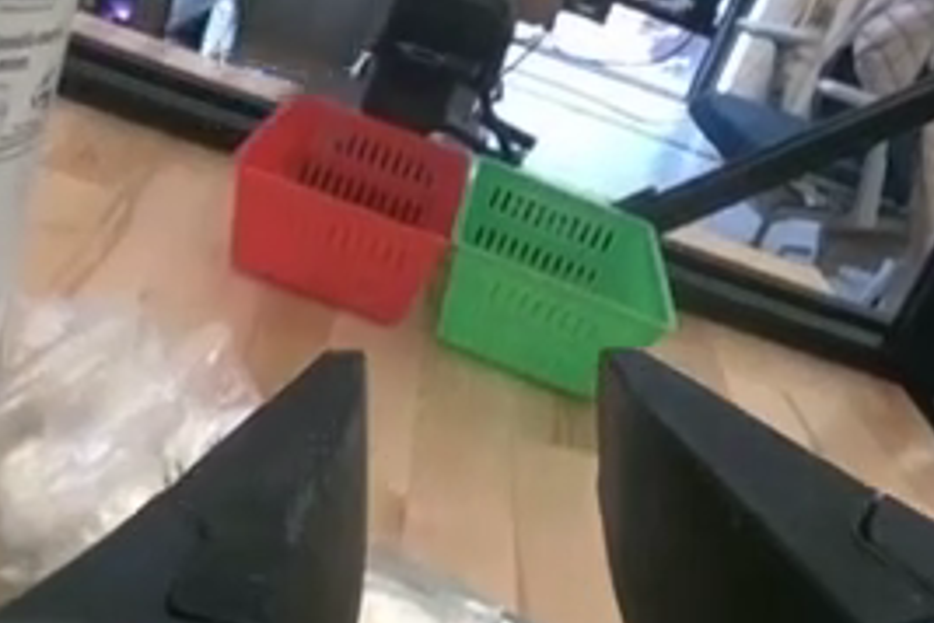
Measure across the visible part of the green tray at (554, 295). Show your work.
Actual size ≈ 10.6 cm
Opposite edges: (455, 247), (666, 331)
Apparent size = √((666 - 455)² + (331 - 247)²) = 227 px
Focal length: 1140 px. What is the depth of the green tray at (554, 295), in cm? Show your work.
Depth = focal length × actual size / apparent size = 1140 × 10.6 / 227 = 53.2 cm
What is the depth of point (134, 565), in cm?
6.4
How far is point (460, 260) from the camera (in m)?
0.535
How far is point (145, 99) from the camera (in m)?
0.706
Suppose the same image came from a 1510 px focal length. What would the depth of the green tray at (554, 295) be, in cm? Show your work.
Depth = focal length × actual size / apparent size = 1510 × 10.6 / 227 = 70.5 cm
